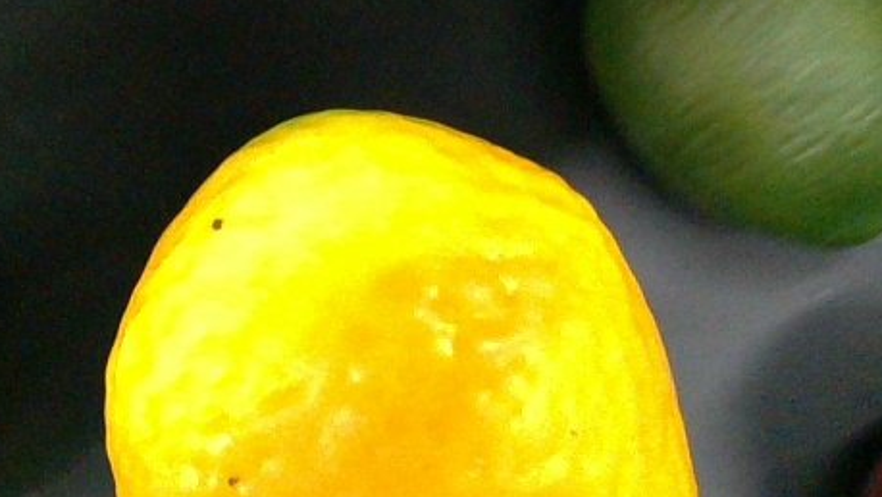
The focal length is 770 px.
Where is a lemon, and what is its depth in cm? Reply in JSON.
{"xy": [409, 436], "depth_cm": 5.9}
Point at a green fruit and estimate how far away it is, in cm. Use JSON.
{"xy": [763, 58], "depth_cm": 15.1}
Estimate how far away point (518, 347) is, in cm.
6.1
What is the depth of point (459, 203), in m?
0.066
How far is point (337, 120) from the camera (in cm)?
7.3
